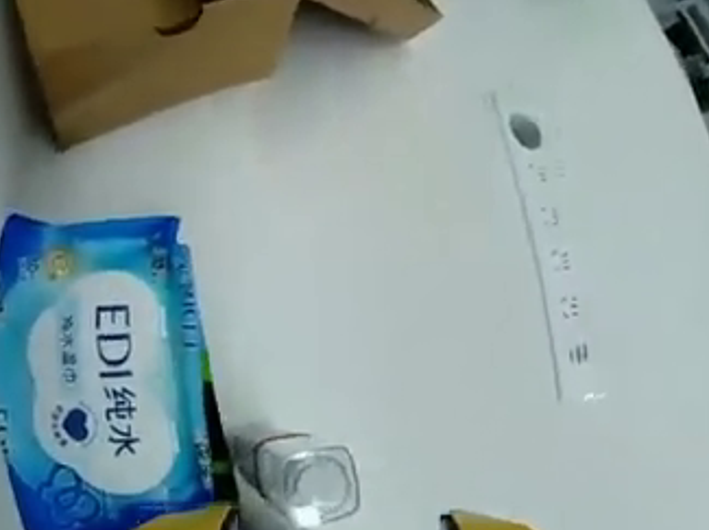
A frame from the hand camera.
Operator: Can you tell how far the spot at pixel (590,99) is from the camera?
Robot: roughly 48.6 centimeters
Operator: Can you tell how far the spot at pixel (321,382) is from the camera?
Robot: roughly 27.5 centimeters
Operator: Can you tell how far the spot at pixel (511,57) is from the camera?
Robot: roughly 43.9 centimeters
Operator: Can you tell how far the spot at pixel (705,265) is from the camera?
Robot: roughly 53.4 centimeters
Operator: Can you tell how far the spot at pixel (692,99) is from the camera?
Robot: roughly 69.4 centimeters
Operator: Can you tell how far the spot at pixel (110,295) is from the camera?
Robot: roughly 20.7 centimeters
